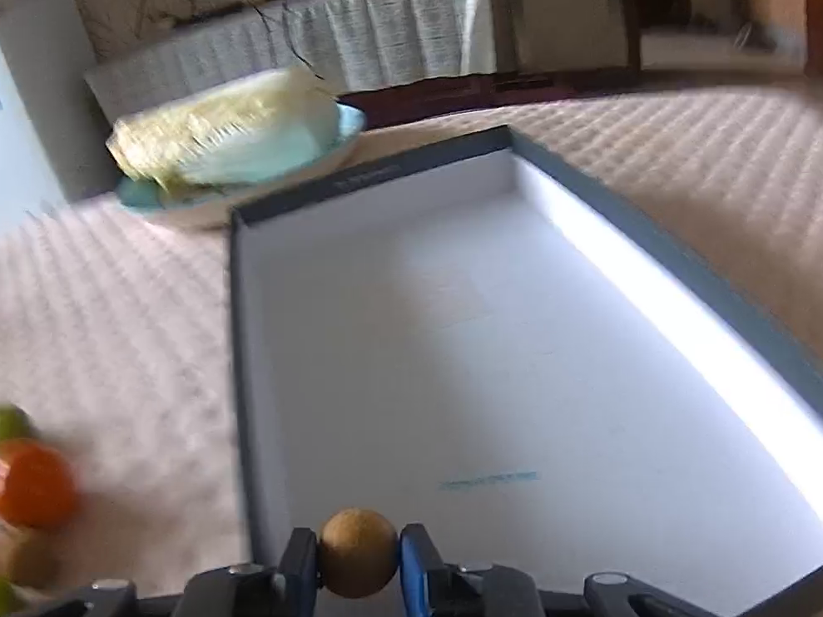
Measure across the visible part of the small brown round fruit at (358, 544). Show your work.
Physical span ≈ 2.1 cm
Edges: (358, 508), (358, 599)
Apparent span = 599 − 508 = 91 px
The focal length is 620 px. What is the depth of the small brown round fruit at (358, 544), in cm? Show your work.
Distance from the camera = focal length × physical span / apparent span = 620 × 2.1 / 91 = 14.3 cm
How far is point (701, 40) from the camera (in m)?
2.272
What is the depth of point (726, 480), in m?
0.174
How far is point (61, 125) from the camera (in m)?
1.634
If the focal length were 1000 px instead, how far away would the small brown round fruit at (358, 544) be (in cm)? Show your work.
Distance from the camera = focal length × physical span / apparent span = 1000 × 2.1 / 91 = 23.1 cm
